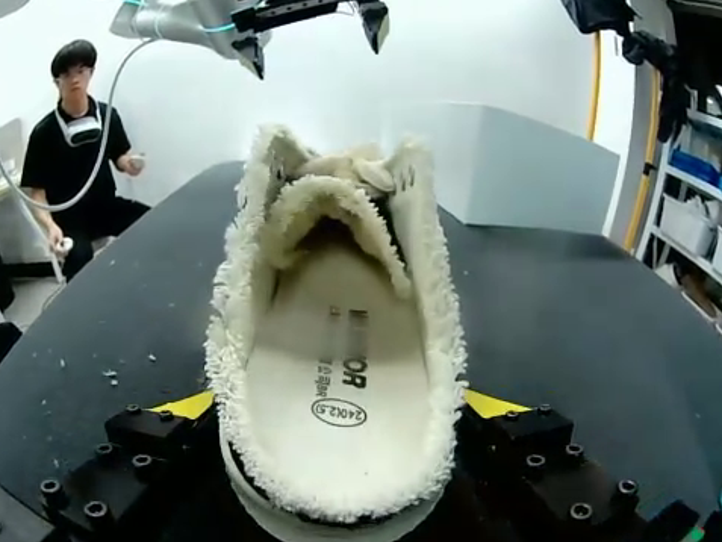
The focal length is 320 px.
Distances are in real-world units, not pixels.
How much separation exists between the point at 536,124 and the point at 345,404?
0.372 meters

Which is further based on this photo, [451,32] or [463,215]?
[451,32]

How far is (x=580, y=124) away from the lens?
1245mm

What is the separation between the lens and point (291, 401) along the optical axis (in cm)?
9.3

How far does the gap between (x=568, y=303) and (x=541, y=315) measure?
0.044 meters

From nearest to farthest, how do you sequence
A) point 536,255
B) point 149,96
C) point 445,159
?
1. point 536,255
2. point 445,159
3. point 149,96

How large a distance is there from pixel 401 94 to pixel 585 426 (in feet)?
4.887

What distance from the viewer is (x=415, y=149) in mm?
119

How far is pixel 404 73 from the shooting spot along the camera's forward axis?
1.259 meters

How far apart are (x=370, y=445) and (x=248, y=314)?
0.174ft

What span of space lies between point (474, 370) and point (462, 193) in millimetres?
258

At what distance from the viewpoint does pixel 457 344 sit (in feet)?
0.290

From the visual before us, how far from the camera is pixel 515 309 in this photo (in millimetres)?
205

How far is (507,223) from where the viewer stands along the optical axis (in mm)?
369

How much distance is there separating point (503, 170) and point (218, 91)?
1.342 meters

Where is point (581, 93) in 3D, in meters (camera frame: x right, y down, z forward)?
(1.204, -0.956, 1.213)

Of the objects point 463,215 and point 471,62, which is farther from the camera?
point 471,62

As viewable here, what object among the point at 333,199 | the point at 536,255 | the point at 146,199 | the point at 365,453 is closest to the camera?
the point at 365,453

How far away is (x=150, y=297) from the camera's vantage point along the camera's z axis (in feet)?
0.577

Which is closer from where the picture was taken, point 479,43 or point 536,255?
point 536,255

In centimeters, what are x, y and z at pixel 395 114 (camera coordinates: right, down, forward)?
(6.8, -29.2, 54.5)

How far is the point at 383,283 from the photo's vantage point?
15.5cm

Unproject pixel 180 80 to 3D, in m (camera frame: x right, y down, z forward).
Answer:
(-0.801, -0.878, 1.097)
